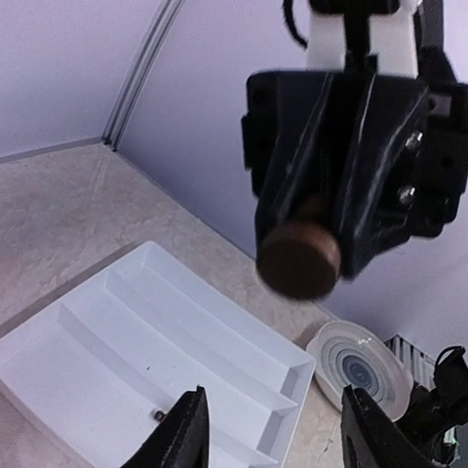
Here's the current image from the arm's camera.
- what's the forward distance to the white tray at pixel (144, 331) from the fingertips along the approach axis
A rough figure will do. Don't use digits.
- twenty-one centimetres
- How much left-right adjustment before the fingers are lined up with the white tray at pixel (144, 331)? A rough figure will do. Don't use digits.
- fourteen centimetres to the left
